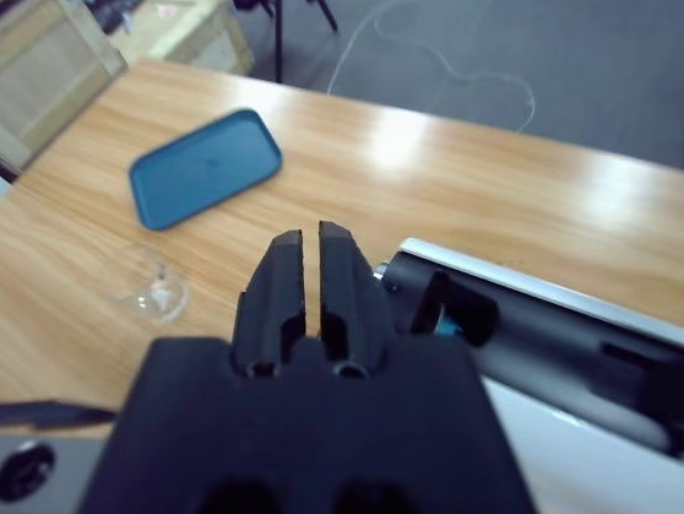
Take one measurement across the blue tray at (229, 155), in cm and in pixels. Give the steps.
Physical size ≈ 23.7 cm
Edge pixels: (135, 201), (270, 135)
Apparent size = √((270 − 135)² + (201 − 135)²) = 150 px
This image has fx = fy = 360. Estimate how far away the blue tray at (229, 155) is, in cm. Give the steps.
Distance = focal length × physical size / apparent size = 360 × 23.7 / 150 = 56.9 cm
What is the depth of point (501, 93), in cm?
156.8
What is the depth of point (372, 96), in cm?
171.1
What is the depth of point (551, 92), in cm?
152.6
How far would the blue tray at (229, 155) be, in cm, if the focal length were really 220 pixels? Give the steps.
Distance = focal length × physical size / apparent size = 220 × 23.7 / 150 = 34.8 cm
